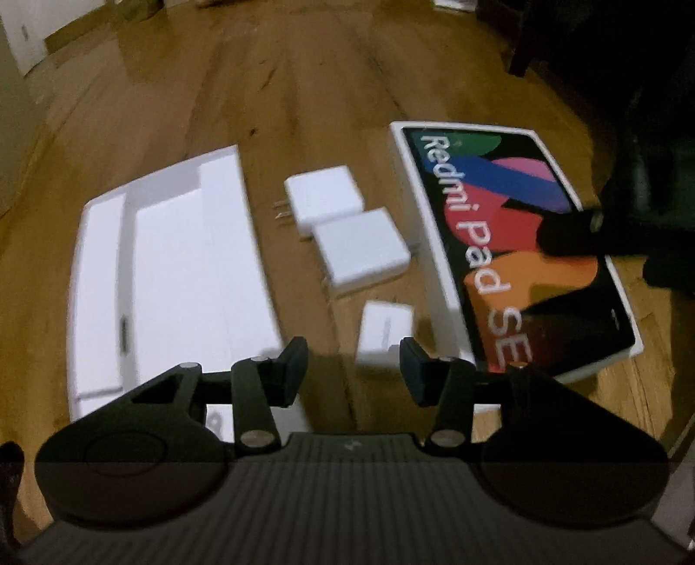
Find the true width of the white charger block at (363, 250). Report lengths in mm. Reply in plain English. 60 millimeters wide.
